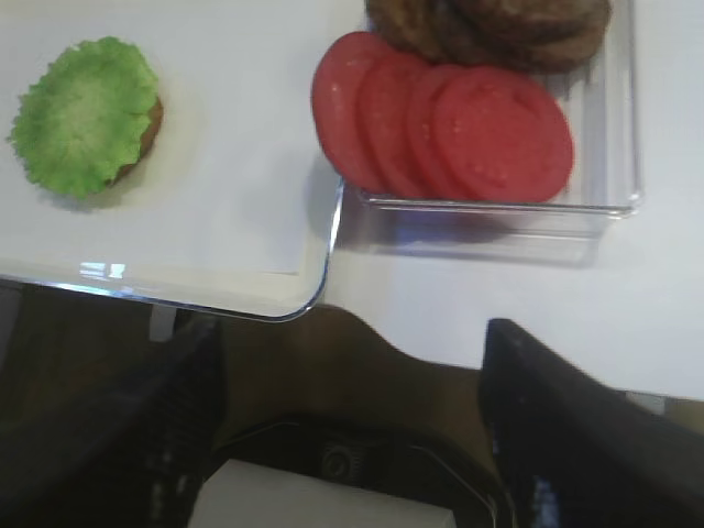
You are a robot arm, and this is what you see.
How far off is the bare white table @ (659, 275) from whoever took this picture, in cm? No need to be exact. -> 27cm.
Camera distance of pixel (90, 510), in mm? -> 63mm.
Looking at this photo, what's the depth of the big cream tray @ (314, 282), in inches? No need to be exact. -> 12in.
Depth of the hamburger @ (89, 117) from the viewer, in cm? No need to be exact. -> 37cm.
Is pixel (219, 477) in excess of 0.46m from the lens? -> Yes.
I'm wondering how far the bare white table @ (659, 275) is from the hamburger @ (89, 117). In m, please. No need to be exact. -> 0.36m.
